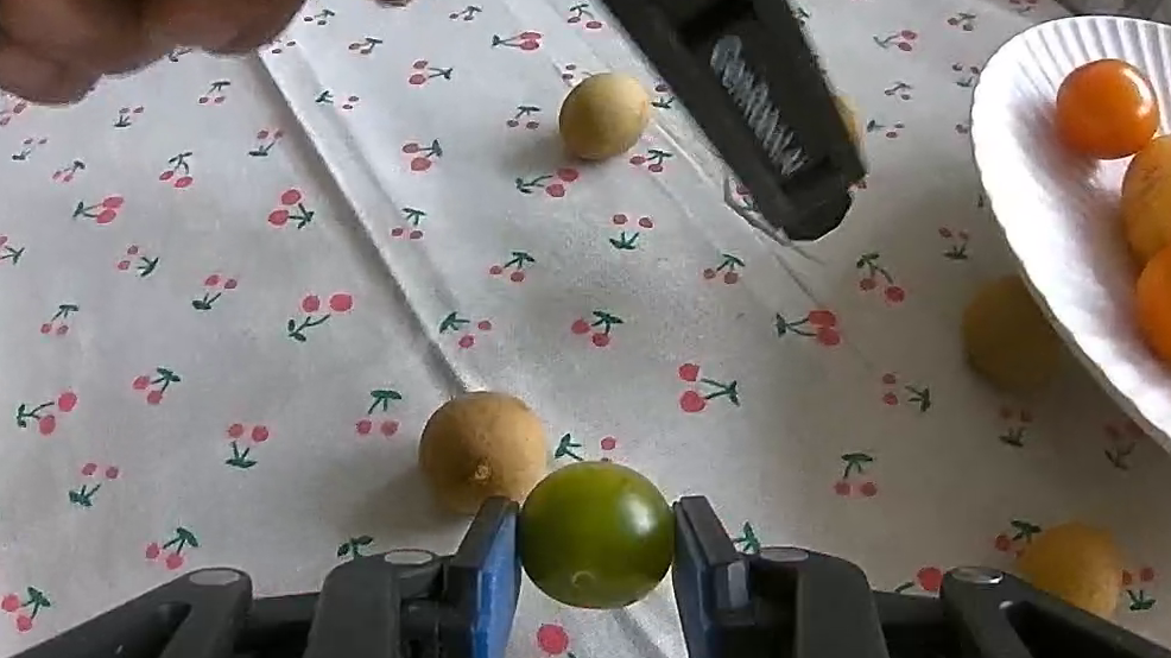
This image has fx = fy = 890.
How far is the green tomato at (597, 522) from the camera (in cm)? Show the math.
True size ≈ 2.3 cm
Edges: (597, 462), (597, 609)
Apparent size = 609 − 462 = 147 px
Depth = focal length × true size / apparent size = 890 × 2.3 / 147 = 13.9 cm
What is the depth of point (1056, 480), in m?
0.195
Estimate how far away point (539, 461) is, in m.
0.182
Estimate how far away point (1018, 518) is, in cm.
18.8
